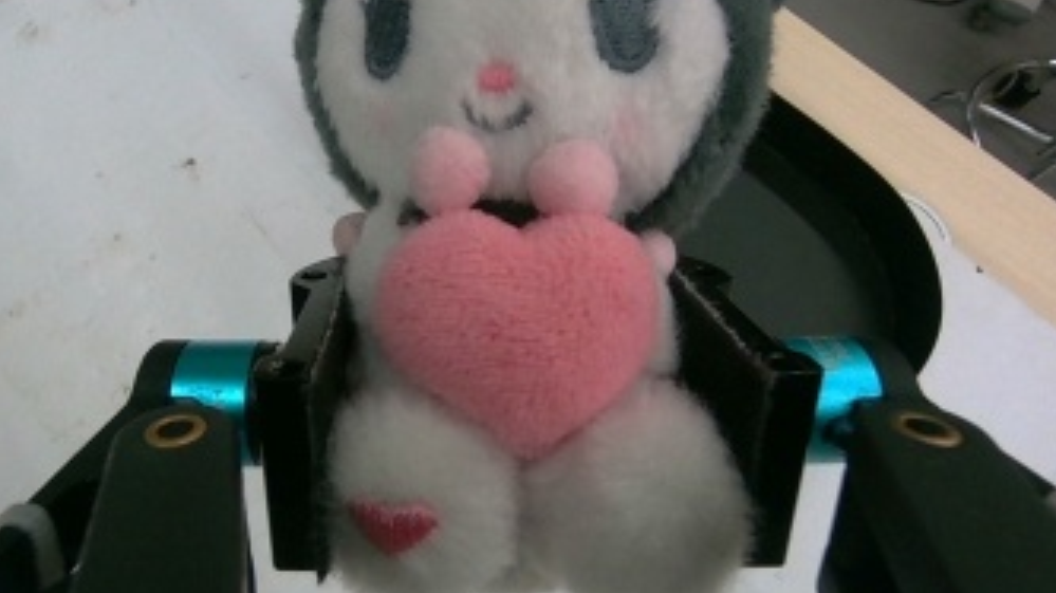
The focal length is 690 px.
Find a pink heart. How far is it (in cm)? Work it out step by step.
Position in the image: (512, 306)
Opposite edges: (413, 232), (629, 383)
Apparent span = sqrt((629 - 413)**2 + (383 - 232)**2) = 264 px
Actual span ~ 3.0 cm
Depth = focal length * actual span / apparent span = 690 * 3.0 / 264 = 7.8 cm
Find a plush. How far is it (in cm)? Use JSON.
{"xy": [537, 36], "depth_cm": 7.6}
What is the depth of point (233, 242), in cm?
32.2
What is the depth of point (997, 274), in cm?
34.5
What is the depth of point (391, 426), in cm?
7.9
